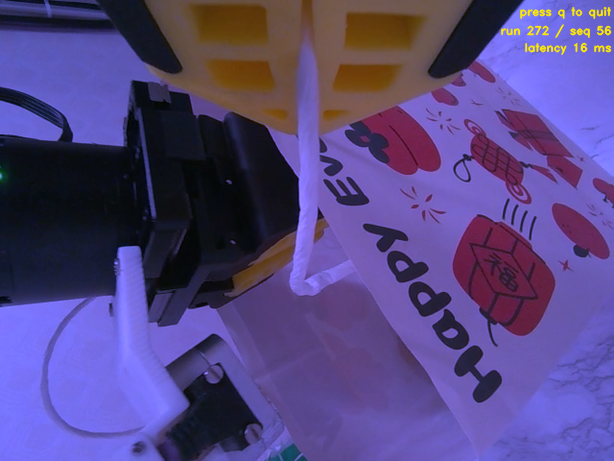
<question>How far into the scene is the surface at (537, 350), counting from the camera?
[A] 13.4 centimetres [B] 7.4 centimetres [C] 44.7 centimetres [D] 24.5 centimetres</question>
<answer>A</answer>
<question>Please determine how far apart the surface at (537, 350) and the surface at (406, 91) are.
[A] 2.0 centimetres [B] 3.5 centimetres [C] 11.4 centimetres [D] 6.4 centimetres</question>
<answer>C</answer>
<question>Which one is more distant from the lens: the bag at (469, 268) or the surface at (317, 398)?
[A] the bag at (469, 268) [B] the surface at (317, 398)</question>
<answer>B</answer>
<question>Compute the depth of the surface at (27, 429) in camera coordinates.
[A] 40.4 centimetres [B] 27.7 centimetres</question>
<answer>A</answer>
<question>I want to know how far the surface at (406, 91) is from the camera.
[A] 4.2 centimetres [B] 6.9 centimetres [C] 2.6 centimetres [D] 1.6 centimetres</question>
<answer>B</answer>
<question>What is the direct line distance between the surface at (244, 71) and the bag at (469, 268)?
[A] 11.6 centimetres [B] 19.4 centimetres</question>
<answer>A</answer>
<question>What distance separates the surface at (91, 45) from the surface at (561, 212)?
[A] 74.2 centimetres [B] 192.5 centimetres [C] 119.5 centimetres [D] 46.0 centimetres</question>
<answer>A</answer>
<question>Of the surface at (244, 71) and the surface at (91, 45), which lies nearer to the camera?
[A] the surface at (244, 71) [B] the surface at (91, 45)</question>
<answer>A</answer>
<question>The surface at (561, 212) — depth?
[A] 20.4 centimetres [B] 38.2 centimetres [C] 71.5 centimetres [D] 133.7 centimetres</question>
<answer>A</answer>
